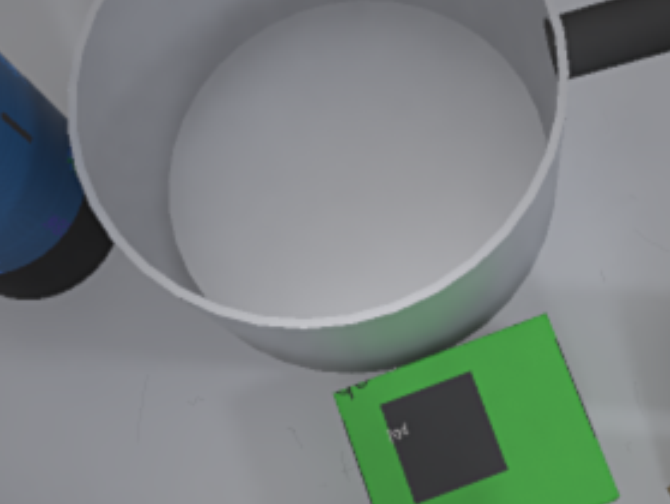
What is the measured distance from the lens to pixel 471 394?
0.414 m

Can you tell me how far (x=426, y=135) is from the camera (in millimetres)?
471

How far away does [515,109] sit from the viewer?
467mm

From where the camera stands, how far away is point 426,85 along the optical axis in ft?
1.566

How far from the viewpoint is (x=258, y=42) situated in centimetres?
49.6

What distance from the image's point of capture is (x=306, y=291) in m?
0.461

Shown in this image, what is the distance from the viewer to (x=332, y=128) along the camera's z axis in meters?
0.479

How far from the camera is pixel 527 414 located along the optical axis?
0.408 metres
